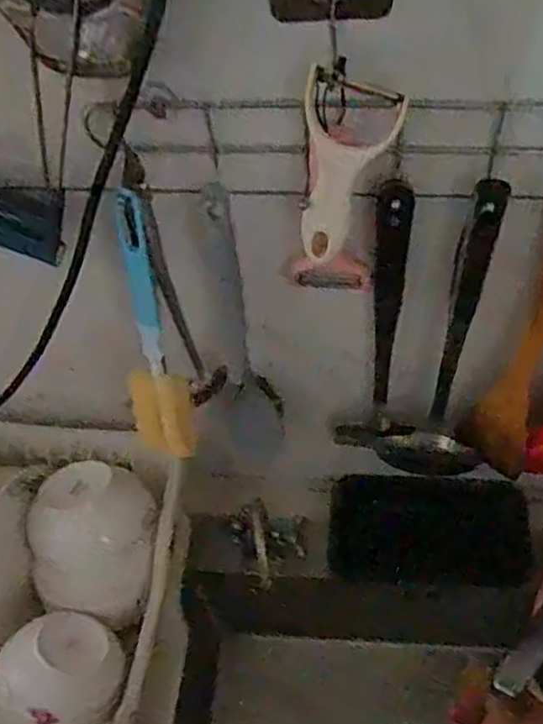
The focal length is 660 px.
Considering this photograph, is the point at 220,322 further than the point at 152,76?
Yes

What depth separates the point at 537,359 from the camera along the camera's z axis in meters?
0.538

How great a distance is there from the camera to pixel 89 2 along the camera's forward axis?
1.285 feet

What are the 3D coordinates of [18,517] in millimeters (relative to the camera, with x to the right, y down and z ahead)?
(-238, 152, 629)

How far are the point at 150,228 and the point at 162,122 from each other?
0.074 m

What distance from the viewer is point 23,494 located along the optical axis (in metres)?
0.626

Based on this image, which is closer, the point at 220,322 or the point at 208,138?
the point at 208,138

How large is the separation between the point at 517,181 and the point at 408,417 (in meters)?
0.238

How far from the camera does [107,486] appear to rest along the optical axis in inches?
25.47

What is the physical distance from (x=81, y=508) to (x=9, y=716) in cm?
19.4

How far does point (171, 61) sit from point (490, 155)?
0.200 meters

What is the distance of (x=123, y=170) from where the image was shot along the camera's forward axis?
0.453 meters

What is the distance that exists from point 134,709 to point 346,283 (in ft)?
1.359

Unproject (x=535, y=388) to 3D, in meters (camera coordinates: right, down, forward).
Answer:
(0.225, 0.025, 0.551)

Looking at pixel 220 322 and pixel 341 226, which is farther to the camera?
pixel 220 322

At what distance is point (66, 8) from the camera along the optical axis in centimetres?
39.9

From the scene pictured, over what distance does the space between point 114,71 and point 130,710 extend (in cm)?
49.6

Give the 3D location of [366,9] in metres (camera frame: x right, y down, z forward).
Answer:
(0.052, -0.182, 0.383)

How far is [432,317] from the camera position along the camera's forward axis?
20.57 inches

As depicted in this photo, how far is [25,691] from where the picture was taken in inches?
21.39

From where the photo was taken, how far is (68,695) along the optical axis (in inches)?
21.84
